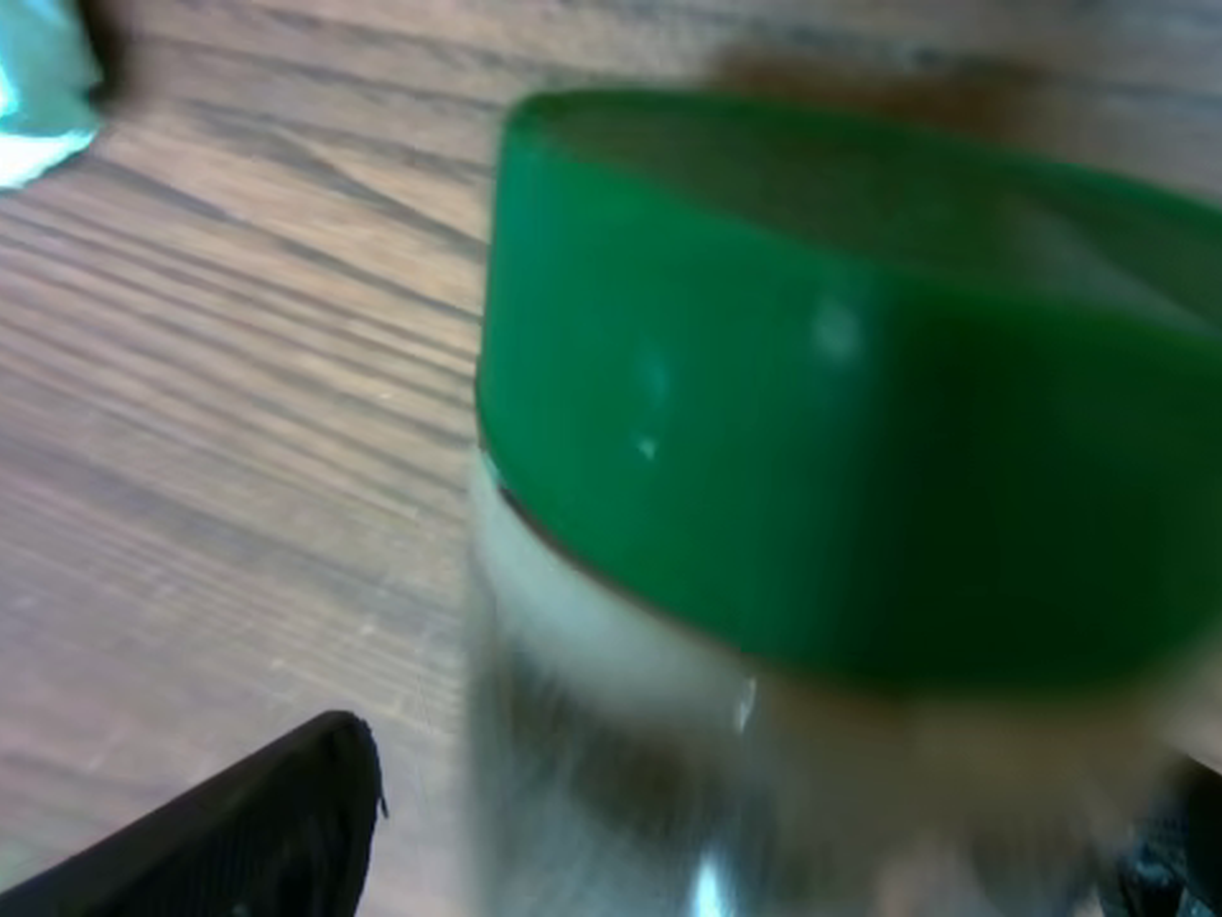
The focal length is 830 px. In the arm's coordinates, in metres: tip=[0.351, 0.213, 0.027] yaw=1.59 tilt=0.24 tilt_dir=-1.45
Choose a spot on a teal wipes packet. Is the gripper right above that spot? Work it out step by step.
Teal wipes packet: pixel (14, 75)
Where the gripper would land: (785, 593)
Gap right in the image: about -0.094 m
Gap up in the image: about 0.072 m
Image right, in the arm's axes = (cos(yaw), sin(yaw)) = (cos(1.59), sin(1.59)) = (-0.019, 1.000)
Image up, in the arm's axes = (-sin(yaw), cos(yaw)) = (-1.000, -0.019)
Move = gap right * image right + gap up * image up = -0.094 * (-0.019, 1.000) + 0.072 * (-1.000, -0.019) = (-0.070, -0.095) m
New position = tip + move = (0.351, 0.213) + (-0.070, -0.095) = (0.281, 0.118) m
Length of the move = sqrt((-0.070)^2 + (-0.095)^2) = 0.118 m
Lined up (within 0.02 m)? 0.118 >= 0.02, so no
